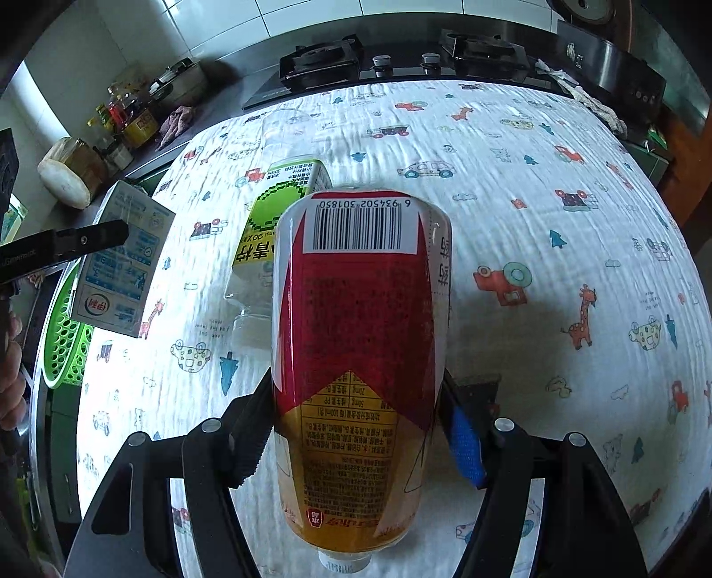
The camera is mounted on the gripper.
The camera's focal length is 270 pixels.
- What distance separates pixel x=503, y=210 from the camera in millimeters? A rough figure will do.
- 194 mm
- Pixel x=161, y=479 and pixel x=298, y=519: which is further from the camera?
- pixel x=298, y=519
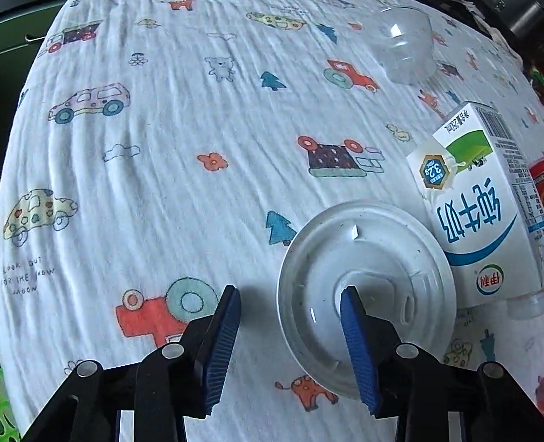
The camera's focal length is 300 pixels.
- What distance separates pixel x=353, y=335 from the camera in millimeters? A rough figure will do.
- 96 mm
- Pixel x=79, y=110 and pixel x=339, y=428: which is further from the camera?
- pixel x=79, y=110
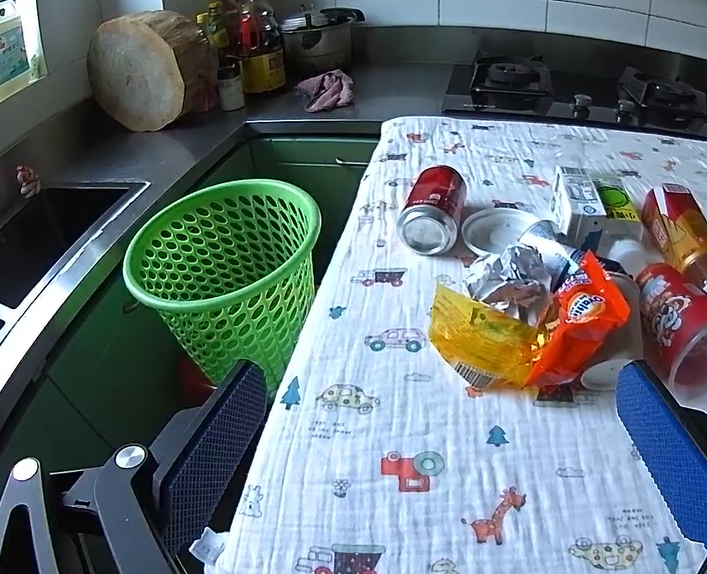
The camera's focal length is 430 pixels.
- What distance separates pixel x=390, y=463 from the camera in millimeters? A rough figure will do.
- 301 mm
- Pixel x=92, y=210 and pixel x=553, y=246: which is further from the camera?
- pixel x=92, y=210
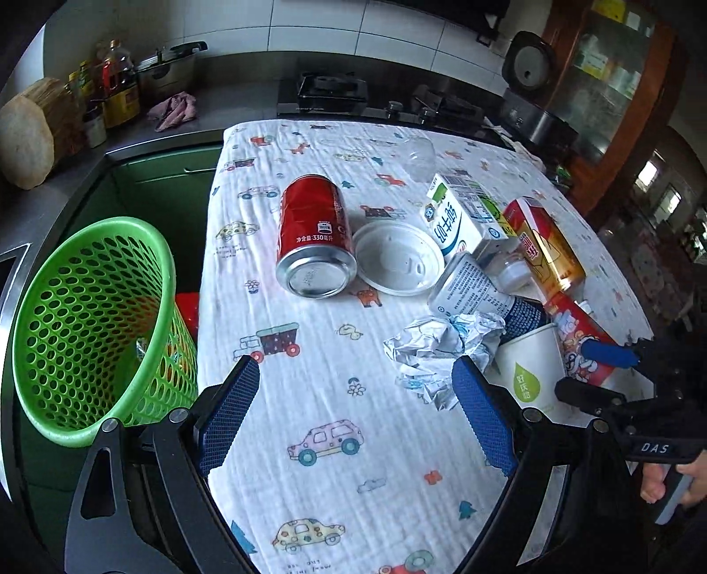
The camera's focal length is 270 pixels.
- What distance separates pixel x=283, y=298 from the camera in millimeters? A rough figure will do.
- 234 mm
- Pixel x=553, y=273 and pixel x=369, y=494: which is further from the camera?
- pixel x=553, y=273
